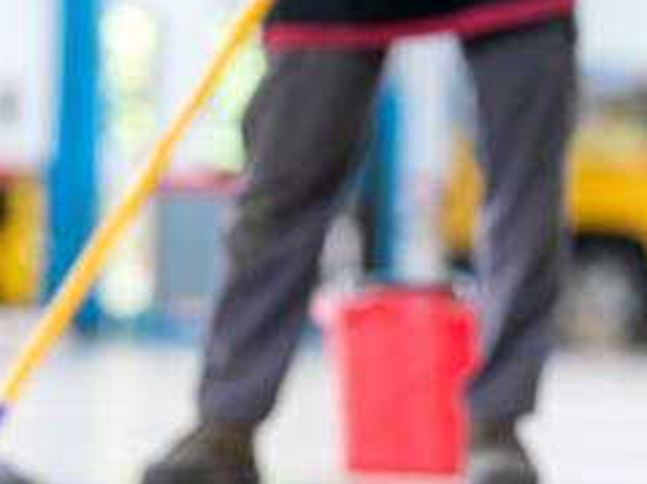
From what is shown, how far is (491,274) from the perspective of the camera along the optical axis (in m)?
5.30

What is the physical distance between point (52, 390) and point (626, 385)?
348 cm

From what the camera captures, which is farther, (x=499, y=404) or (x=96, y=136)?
(x=96, y=136)

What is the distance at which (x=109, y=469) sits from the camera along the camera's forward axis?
5402 millimetres

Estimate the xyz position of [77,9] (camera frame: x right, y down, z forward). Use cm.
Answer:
(-105, -99, 1479)

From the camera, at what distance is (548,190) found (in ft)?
17.1

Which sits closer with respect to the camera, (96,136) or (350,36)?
(350,36)

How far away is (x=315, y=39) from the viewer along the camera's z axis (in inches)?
203

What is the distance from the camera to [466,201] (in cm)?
1748

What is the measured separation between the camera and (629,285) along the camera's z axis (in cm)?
1768

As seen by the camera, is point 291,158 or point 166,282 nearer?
point 291,158

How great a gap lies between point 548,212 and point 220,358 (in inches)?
21.9

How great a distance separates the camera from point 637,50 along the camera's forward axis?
2629 cm

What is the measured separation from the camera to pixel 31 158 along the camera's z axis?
26.5 metres

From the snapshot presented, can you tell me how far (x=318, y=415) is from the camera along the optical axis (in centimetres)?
824

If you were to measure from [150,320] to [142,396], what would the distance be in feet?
26.4

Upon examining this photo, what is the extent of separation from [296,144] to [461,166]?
12.5 meters

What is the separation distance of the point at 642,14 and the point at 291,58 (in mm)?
21116

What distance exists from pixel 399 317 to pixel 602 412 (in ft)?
11.1

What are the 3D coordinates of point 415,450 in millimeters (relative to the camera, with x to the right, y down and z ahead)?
(152, 343, 5695)

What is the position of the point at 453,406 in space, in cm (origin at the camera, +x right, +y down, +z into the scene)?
(22, 27, 575)

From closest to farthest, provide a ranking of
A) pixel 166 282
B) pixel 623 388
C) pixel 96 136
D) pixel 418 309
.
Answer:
1. pixel 418 309
2. pixel 623 388
3. pixel 96 136
4. pixel 166 282

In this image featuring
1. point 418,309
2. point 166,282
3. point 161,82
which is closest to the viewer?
point 418,309
